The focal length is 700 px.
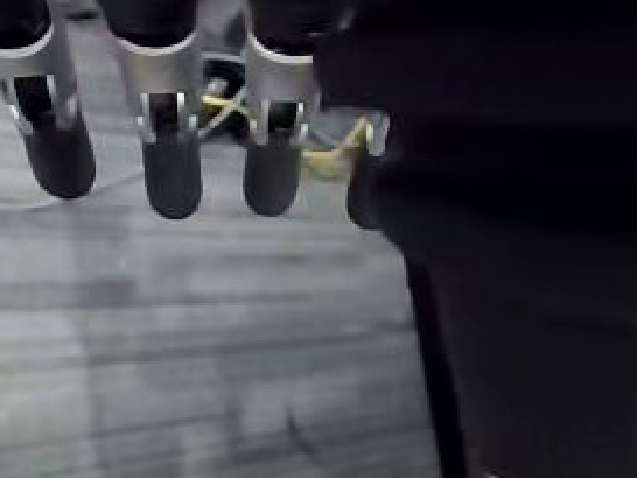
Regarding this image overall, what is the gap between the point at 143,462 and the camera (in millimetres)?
664

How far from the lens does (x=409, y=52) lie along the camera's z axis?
8.0 cm

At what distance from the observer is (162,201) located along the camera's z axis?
21.7cm

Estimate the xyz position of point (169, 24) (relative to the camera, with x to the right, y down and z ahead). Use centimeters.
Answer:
(-3.1, -4.3, 15.0)

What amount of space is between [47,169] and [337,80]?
12.5cm

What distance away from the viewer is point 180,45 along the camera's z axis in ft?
0.534

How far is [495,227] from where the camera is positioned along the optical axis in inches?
3.25

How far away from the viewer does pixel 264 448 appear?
759mm

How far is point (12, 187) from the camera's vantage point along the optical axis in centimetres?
66.9

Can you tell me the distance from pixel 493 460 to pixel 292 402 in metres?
0.720

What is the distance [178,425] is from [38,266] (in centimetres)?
21.1

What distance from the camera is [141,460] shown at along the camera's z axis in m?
0.663

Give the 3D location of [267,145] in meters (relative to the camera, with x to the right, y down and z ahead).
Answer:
(-0.013, -0.023, 0.186)

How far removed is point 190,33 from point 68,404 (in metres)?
0.555

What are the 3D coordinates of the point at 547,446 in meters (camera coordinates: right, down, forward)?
(0.031, 0.028, 0.094)

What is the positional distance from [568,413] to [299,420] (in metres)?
0.735

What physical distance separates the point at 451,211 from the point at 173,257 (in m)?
0.697

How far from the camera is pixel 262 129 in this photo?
18.1 cm
